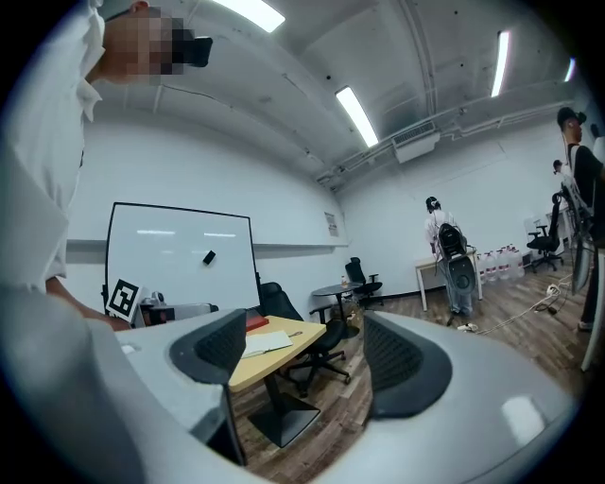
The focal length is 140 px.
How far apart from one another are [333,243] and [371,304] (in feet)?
5.315

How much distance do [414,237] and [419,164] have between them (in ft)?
5.544

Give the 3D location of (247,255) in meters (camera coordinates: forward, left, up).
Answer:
(1.327, 0.525, -0.140)

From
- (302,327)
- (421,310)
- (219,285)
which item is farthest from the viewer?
(421,310)

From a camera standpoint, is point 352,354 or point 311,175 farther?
point 311,175

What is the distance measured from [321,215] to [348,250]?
130.3 centimetres

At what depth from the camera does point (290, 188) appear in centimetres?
242.5

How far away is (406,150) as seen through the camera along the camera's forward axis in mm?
2203

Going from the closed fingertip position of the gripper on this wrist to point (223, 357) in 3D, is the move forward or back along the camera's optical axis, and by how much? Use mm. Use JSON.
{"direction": "back", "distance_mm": 50}

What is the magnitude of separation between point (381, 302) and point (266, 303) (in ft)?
8.231

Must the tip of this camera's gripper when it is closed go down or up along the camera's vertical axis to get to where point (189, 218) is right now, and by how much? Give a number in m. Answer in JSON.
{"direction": "up", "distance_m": 0.238}

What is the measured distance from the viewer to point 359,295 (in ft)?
9.977

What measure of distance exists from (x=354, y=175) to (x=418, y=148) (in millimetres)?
1675

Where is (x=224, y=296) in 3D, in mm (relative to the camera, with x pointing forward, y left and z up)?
(1053, 634, -455)

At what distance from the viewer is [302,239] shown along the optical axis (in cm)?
226.2

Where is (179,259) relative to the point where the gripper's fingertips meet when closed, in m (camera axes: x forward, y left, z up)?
(0.764, 0.905, -0.083)

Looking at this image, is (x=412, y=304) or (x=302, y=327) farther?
(x=412, y=304)

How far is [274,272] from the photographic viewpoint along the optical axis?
1.863 m

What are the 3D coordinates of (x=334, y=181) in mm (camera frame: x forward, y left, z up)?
(3468, -835, 1521)

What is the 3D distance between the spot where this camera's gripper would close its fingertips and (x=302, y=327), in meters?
0.882

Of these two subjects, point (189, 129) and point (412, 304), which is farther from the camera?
point (412, 304)

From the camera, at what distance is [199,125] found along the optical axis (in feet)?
4.470

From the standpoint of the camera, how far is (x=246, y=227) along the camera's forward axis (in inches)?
55.23

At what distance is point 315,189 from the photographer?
10.148 feet

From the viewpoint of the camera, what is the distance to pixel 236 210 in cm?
154.2

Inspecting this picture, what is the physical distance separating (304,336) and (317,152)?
307.5 cm

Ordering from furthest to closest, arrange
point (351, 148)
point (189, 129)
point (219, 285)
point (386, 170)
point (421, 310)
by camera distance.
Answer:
1. point (386, 170)
2. point (351, 148)
3. point (421, 310)
4. point (189, 129)
5. point (219, 285)
